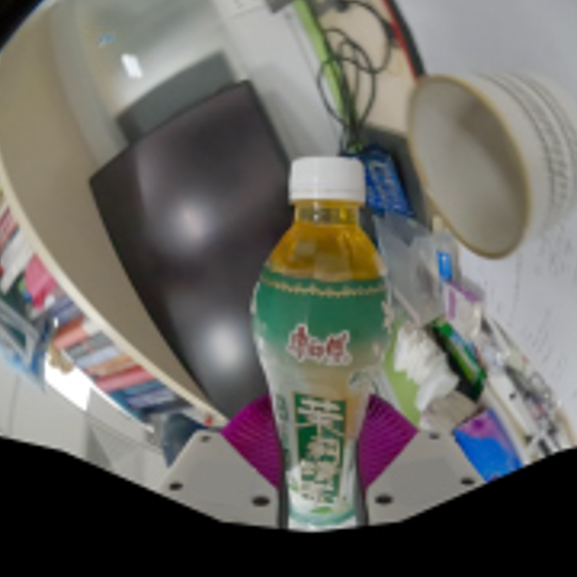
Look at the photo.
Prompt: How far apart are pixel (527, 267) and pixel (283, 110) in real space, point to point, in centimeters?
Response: 42.3cm

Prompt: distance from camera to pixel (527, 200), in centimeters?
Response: 6.3cm

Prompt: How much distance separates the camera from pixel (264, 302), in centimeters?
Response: 9.2cm

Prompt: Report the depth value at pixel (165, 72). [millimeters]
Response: 343mm

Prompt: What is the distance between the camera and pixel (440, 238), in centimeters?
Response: 30.3cm

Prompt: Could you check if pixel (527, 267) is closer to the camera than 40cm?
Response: yes

